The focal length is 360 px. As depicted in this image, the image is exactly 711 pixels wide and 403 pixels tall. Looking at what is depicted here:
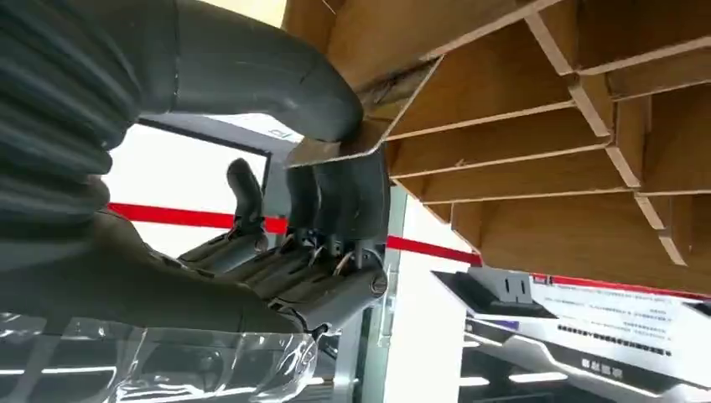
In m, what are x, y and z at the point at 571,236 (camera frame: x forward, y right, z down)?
(0.182, 0.109, 0.016)

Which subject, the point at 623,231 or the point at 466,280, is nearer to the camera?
the point at 623,231

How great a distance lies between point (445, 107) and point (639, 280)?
113 mm

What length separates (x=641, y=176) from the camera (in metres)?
0.119

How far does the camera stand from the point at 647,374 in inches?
221.06

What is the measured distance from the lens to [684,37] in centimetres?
8.2

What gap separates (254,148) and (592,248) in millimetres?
3570

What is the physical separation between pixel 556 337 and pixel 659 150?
7.856 metres

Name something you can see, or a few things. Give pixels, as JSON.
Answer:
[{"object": "thin tan card", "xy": [334, 151]}]

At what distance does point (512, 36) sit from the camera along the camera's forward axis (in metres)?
0.132

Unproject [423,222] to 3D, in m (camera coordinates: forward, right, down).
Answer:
(3.743, 0.700, 0.189)

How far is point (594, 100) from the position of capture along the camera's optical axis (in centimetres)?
10.3

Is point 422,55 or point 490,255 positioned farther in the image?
point 490,255

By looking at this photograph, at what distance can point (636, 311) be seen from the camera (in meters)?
5.848

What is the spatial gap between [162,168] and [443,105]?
3426mm

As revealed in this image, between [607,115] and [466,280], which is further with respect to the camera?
[466,280]

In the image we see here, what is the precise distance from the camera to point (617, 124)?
11.1 cm

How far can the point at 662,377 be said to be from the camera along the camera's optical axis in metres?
5.493
